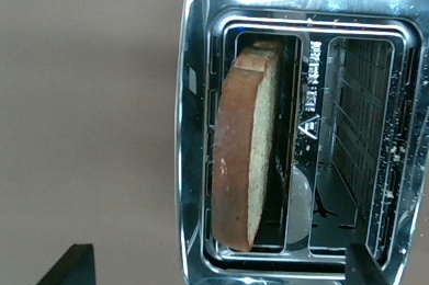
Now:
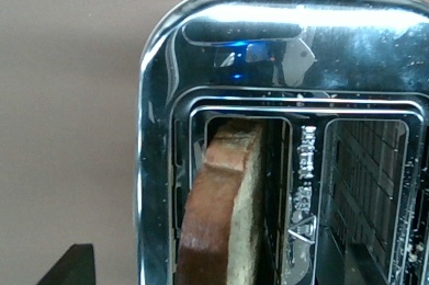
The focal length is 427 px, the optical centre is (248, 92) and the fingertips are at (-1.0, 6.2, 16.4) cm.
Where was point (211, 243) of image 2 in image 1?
[241, 113]
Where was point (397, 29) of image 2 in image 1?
out of view
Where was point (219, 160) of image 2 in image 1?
[246, 65]
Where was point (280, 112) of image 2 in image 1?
[294, 31]
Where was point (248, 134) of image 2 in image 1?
[268, 50]
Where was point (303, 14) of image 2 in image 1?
out of view
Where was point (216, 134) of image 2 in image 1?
[243, 50]
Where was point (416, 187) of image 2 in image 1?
[400, 97]
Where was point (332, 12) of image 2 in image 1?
out of view
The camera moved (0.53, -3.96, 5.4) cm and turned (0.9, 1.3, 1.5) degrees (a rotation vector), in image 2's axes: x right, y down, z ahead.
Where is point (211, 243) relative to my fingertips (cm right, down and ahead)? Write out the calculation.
Match in image 1: (241, 113)
Lens distortion: small
With the camera's turn undone = (241, 113) rotated by (-0.9, -1.3, -1.5) degrees = (232, 120)
Disparity in y = 120 - 243 = -123 px
Pixels from centre = 120 - 92 = 28 px
Depth = (focal length · move down - pixels from centre · move ahead) / disparity = (427 · (-3.96) - 28 · 5.4) / (-123) = (-1690.92 - 151.2) / (-123) = -1842.12 / (-123) = 15.0 cm
Right of the camera = (x - centre x) · depth / focal length = (211 - 248) · 15.0 / 427 = -1.3 cm
Down from the camera = (y - centre y) · depth / focal length = (243 - 92) · 15.0 / 427 = 5.3 cm
From the fingertips = (right, down, depth) - fingertips = (-1.3, 5.3, 15.0) - (-1.0, 6.2, 16.4) = (-0.3, -0.9, -1.4) cm
Would closing now pinch that exact spot? maybe
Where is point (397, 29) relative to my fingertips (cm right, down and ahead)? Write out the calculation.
Match in image 1: out of view, so can't triangulate
Estimated depth ≈ 17.5 cm
Right of the camera = (x - centre x) · depth / focal length = (397 - 248) · 17.5 / 427 = 6.1 cm
Down from the camera = (y - centre y) · depth / focal length = (29 - 92) · 17.5 / 427 = -2.6 cm
From the fingertips = (right, down, depth) - fingertips = (6.1, -2.6, 17.5) - (-1.0, 6.2, 16.4) = (7.1, -8.8, 1.1) cm
Would closing now pinch that exact spot? no
